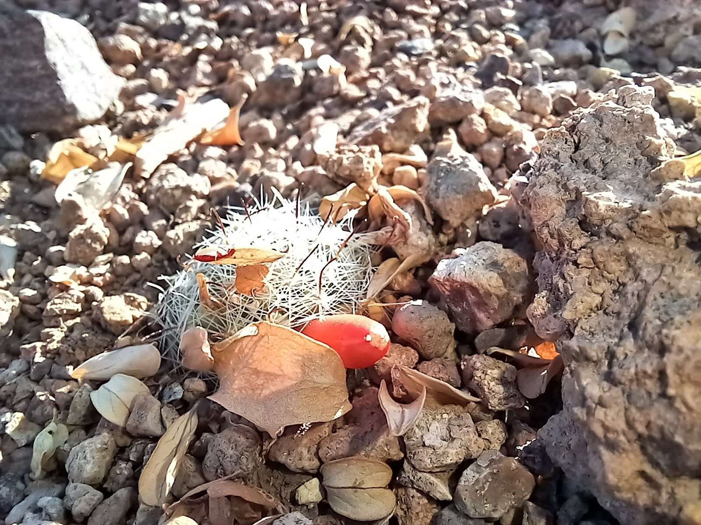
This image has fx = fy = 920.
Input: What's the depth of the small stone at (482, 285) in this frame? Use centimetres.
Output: roughly 18.0 cm
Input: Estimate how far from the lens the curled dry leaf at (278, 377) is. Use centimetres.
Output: roughly 17.6 cm
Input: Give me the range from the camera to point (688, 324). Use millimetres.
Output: roughly 144 mm
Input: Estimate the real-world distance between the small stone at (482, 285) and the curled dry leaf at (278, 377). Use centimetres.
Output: roughly 4.3 cm
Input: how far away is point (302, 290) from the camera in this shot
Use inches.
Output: roughly 7.7 in
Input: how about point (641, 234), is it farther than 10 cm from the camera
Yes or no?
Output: yes
